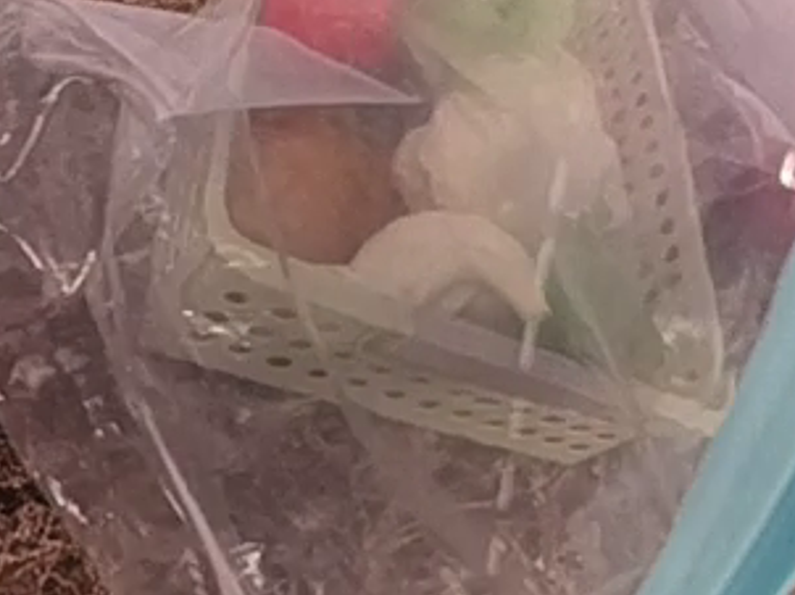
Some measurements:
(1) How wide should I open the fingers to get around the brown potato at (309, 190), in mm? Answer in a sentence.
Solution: Side to side, the width of the brown potato at (309, 190) is about 58mm.
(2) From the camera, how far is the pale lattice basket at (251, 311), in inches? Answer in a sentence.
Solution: The pale lattice basket at (251, 311) sits 11.5in from the camera.
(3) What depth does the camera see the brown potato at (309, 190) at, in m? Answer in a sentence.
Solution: The camera is separated from the brown potato at (309, 190) by 0.304m.
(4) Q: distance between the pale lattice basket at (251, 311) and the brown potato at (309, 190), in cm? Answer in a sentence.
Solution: Taking depth into account, the pale lattice basket at (251, 311) and the brown potato at (309, 190) are 4.7cm apart.
